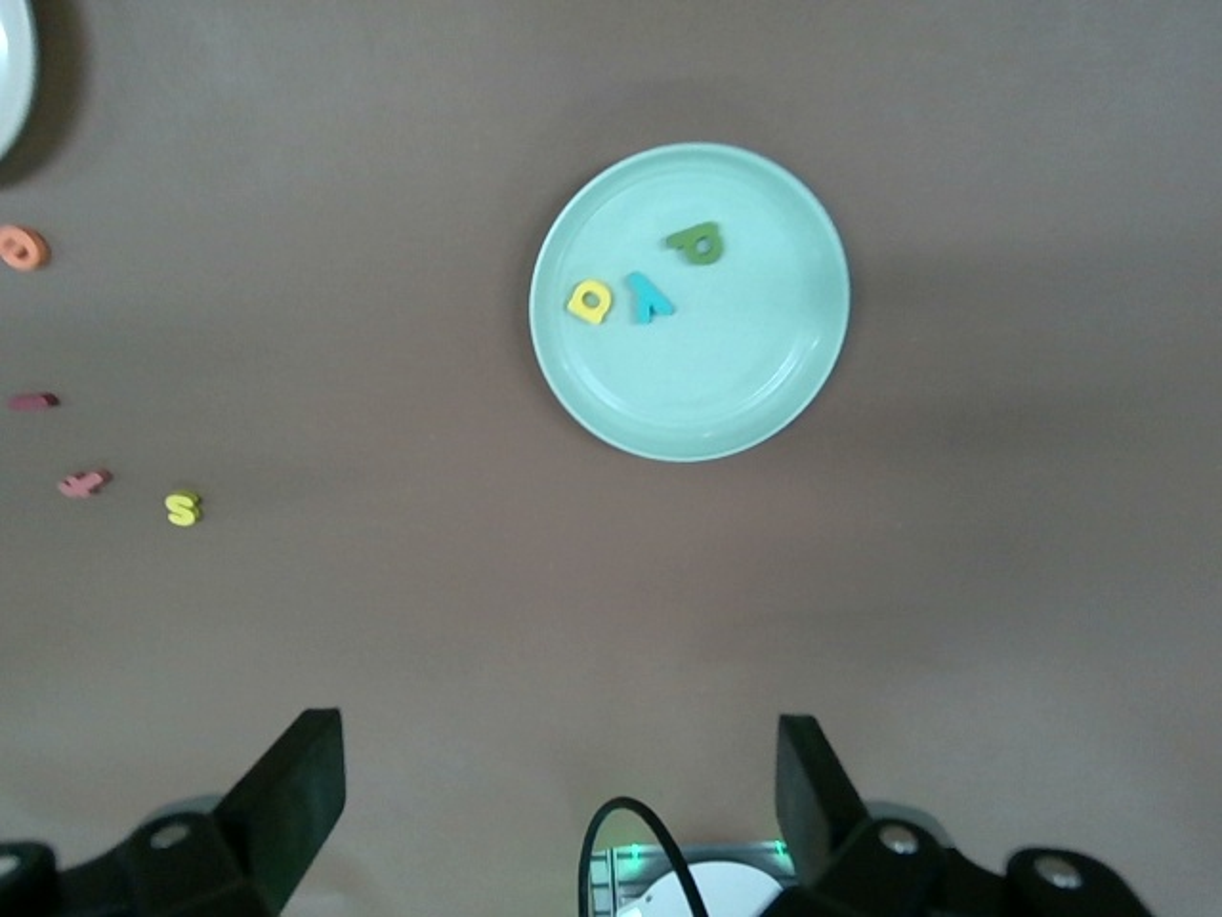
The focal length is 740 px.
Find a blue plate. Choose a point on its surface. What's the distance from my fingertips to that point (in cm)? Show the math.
Where the fingertips would meet: pixel (567, 730), depth ≈ 16.4 cm
Blue plate: pixel (694, 383), depth ≈ 50.0 cm
Ahead = object depth − fingertip depth = 50.0 − 16.4 = 33.6 cm
Right of the fingertips ≈ 6.4 cm
Down from the fingertips ≈ -11.3 cm
Distance = √(ahead² + right² + down²) = √(33.6² + 6.4² + (-11.3)²) = 36.0 cm
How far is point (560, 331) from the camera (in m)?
0.480
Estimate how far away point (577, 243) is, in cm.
46.0
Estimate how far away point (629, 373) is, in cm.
49.7
